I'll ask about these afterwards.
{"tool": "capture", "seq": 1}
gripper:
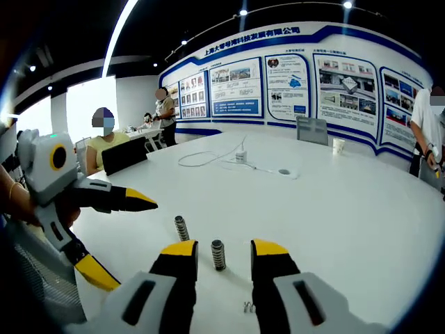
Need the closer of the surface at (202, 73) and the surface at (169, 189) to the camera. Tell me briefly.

Closer: the surface at (169, 189)

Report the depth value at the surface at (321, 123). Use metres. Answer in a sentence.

The camera is 1.5 m from the surface at (321, 123).

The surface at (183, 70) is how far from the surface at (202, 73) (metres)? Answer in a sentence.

My estimate is 0.8 m.

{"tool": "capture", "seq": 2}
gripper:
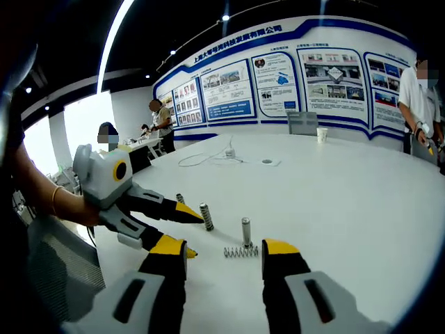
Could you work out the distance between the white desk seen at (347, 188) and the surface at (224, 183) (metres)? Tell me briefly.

Around 0.4 m.

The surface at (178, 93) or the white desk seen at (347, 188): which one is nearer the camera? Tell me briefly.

Closer: the white desk seen at (347, 188)

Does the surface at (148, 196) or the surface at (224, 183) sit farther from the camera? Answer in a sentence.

The surface at (224, 183) lies farther out.

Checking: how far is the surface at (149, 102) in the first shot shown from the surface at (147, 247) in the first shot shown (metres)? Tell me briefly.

~5.0 m

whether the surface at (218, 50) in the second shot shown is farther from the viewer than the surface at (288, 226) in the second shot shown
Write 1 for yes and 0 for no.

1

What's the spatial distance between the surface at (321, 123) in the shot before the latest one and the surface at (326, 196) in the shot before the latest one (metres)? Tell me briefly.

About 1.7 m.

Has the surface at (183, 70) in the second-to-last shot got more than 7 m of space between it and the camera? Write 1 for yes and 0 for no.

0

